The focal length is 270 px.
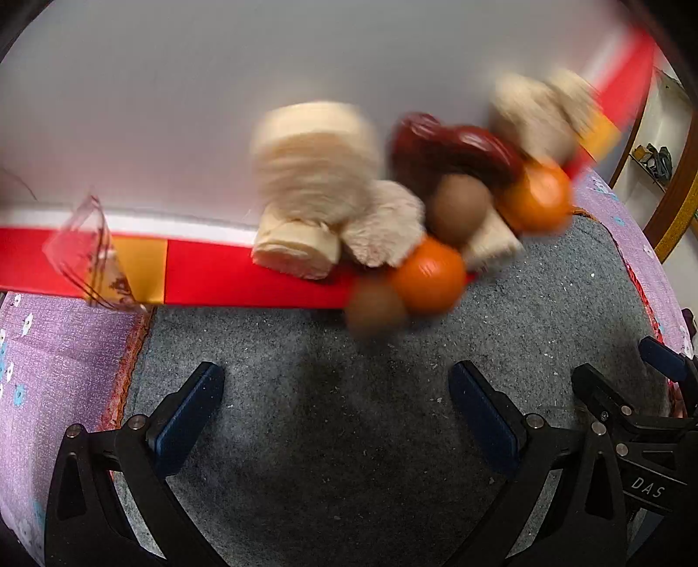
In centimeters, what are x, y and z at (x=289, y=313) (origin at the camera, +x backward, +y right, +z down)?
(-12.7, -2.2, 1.3)

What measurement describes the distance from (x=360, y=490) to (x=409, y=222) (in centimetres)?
9.9

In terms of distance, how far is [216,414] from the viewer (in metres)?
0.10

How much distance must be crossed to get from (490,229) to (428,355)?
0.06 m

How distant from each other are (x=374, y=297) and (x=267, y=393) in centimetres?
6.0

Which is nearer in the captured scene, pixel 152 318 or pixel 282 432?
pixel 282 432

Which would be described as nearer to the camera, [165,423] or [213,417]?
[165,423]

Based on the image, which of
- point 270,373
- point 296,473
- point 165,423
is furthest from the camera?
point 270,373

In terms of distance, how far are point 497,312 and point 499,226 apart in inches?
2.47

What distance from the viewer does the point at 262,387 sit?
106 millimetres

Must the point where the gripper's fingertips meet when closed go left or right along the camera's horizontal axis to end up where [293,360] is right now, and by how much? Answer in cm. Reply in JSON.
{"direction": "left", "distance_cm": 1.8}

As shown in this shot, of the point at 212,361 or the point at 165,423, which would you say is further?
the point at 212,361

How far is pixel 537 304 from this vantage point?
129 millimetres

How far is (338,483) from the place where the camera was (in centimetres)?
8.2

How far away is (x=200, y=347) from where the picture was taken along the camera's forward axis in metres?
0.12

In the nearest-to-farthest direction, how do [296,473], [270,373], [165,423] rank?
[165,423], [296,473], [270,373]

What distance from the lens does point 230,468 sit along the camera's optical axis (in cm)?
8.4

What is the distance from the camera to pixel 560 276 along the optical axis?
141mm

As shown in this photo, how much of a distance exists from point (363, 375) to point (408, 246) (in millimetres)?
59

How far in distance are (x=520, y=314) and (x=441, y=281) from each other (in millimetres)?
82

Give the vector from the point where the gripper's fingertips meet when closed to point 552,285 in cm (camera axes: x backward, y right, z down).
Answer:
(-0.6, 14.4, -3.5)

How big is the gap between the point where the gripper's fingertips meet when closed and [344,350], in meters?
0.02

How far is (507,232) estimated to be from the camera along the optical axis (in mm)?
83

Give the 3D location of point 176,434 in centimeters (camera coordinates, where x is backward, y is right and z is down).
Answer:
(-6.4, -5.0, 4.7)

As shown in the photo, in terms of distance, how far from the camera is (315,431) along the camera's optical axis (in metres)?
0.10

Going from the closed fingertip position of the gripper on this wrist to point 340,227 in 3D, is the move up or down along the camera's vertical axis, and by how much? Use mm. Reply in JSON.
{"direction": "up", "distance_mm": 52}

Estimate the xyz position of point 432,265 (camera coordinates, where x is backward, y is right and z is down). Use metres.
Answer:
(-0.084, 0.032, -0.007)
